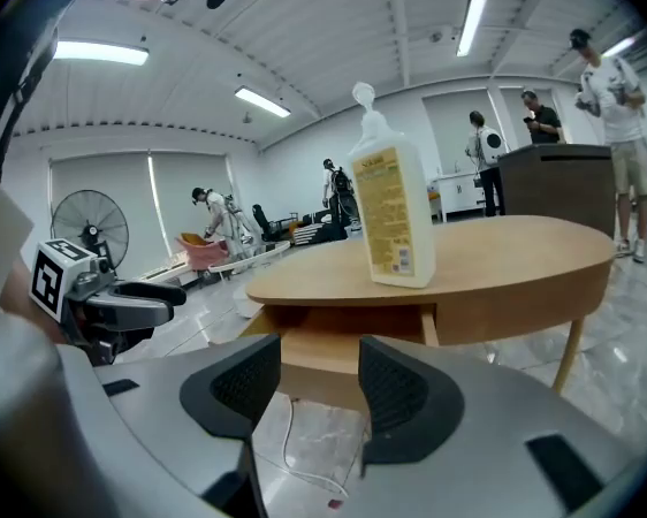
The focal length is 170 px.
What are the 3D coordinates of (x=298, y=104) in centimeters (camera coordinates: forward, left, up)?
(244.3, 44.4, 277.1)

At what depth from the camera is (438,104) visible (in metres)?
2.259

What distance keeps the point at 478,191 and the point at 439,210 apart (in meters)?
0.761

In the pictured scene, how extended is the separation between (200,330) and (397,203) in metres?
1.504

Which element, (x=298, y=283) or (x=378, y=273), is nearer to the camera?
(x=378, y=273)

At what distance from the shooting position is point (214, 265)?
113.7 cm

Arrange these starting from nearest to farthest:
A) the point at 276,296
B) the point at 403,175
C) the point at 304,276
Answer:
the point at 403,175, the point at 276,296, the point at 304,276

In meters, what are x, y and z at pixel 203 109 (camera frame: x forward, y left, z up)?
(1.962, 2.015, 2.463)

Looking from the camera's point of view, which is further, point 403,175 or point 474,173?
point 474,173

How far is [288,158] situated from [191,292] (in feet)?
11.645

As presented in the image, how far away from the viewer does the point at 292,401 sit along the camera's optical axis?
56.1cm

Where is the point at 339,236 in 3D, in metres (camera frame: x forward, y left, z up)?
(3.096, -0.280, 0.403)

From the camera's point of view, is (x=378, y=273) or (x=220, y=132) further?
(x=220, y=132)

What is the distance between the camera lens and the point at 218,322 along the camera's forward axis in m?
1.193

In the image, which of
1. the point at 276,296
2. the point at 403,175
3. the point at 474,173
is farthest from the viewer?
the point at 474,173

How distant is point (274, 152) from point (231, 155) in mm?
1072

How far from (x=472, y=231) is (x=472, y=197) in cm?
291.3

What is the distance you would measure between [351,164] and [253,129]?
4.347 metres

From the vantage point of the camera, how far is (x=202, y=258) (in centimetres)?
221.9

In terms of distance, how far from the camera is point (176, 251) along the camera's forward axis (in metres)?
2.578

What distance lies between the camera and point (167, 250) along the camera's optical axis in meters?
2.424

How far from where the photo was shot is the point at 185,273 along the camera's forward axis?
244.2 centimetres

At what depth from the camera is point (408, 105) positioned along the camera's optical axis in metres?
2.461
